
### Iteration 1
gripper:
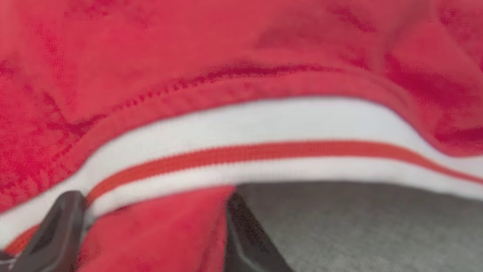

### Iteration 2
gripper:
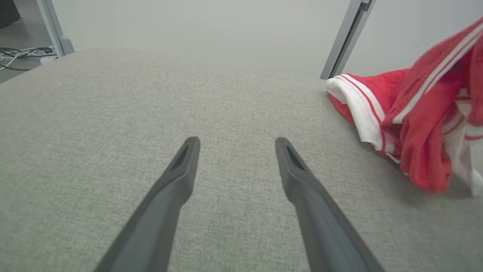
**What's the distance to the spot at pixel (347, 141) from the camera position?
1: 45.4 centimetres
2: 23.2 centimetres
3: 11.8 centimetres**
2

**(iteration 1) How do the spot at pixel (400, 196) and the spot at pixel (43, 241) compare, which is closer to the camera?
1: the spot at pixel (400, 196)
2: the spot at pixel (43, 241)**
2

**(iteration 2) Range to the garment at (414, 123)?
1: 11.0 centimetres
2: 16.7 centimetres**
2

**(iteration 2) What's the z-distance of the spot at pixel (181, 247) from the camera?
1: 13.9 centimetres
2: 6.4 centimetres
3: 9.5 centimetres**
1

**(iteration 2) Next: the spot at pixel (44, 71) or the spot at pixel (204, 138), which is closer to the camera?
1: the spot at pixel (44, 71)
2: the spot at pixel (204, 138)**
2

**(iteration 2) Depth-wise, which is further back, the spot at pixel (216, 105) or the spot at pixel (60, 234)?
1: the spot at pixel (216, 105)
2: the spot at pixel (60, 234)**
1

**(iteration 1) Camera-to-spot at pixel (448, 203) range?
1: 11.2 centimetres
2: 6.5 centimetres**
1

